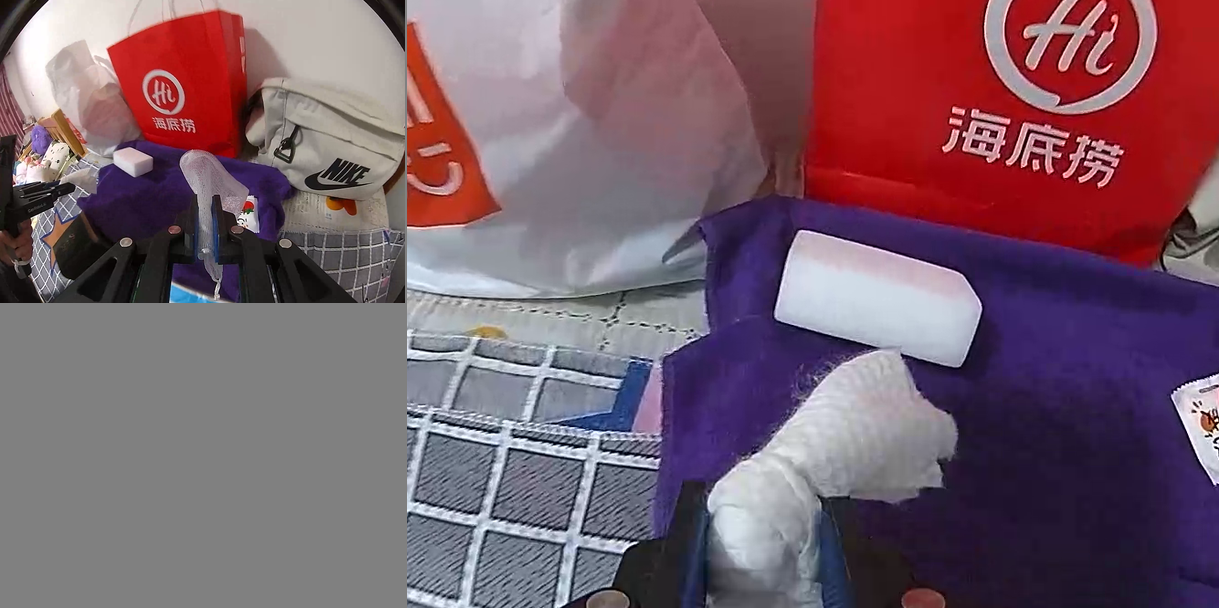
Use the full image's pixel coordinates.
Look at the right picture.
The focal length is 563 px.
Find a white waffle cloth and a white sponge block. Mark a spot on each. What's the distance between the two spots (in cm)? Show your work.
White waffle cloth: pixel (843, 443), depth ≈ 12.3 cm
White sponge block: pixel (877, 312), depth ≈ 21.6 cm
Difference in the image plane ≈ 4.5 cm
Depth difference = 21.6 - 12.3 = 9.3 cm
Distance = √(difference in the image plane² + depth difference²) = √(4.5² + 9.3²) = 10.3 cm
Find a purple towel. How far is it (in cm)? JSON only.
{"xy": [1090, 434], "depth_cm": 24.5}
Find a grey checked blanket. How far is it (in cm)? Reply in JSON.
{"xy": [422, 470], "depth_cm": 22.0}
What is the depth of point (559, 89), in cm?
15.7
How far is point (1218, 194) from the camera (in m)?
0.258
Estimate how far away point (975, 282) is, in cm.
28.0
